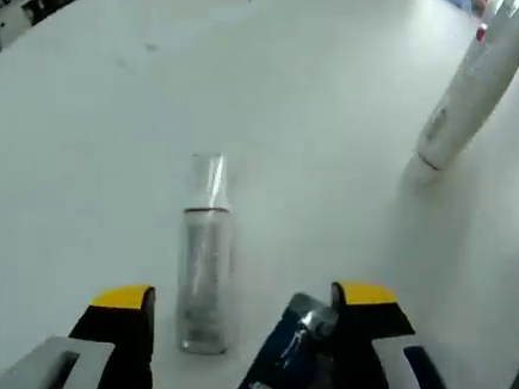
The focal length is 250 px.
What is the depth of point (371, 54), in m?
0.273
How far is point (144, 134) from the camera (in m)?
0.214
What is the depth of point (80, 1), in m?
0.522
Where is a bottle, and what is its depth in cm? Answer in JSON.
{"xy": [205, 284], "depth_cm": 12.0}
